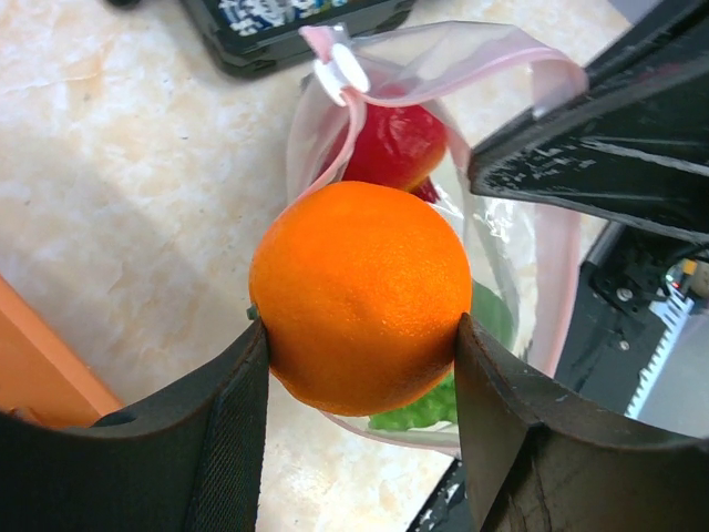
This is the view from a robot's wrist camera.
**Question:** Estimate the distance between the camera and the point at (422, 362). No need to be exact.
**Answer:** Looks like 13 centimeters.

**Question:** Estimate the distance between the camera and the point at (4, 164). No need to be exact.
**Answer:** Looks like 38 centimeters.

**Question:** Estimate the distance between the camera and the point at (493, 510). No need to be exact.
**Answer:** Looks like 10 centimeters.

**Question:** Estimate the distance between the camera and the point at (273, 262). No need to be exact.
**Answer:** Looks like 14 centimeters.

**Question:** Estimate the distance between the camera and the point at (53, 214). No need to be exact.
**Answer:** Looks like 38 centimeters.

